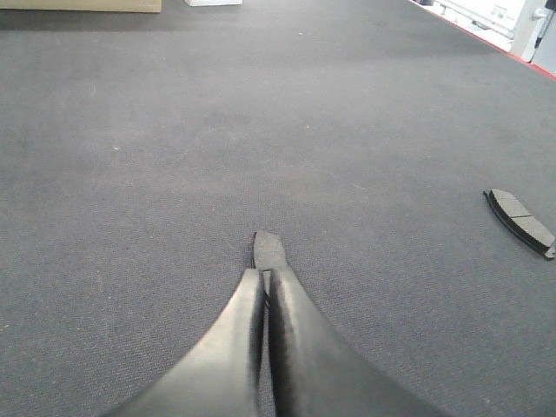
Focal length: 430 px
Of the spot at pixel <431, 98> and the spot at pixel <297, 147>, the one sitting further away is the spot at pixel <431, 98>.
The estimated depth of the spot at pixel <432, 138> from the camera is 0.67 m.
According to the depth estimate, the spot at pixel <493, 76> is 0.90 m from the camera.
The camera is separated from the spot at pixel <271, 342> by 0.10 m.
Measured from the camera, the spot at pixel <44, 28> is 0.87 m away.
